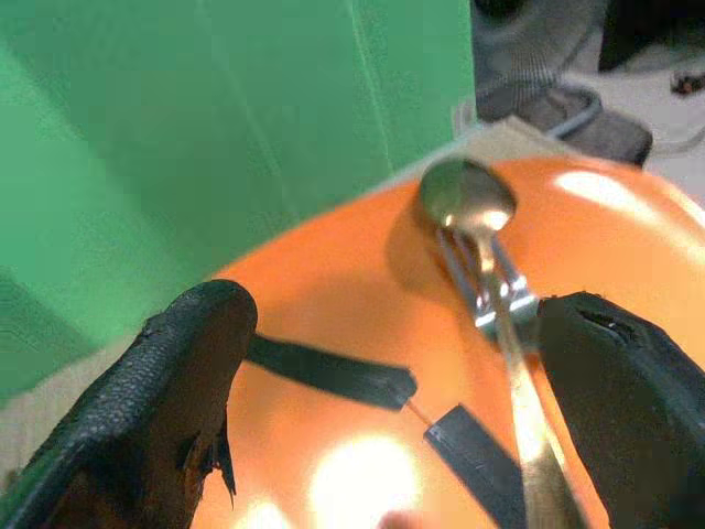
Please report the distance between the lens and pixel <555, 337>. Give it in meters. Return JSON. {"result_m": 0.094}
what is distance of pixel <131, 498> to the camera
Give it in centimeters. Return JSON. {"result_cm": 6.0}
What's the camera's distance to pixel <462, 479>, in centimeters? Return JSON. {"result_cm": 15.0}
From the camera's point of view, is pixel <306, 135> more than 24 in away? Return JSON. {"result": false}
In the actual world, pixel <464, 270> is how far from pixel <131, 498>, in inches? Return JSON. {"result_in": 6.2}
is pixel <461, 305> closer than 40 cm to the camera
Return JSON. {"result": true}
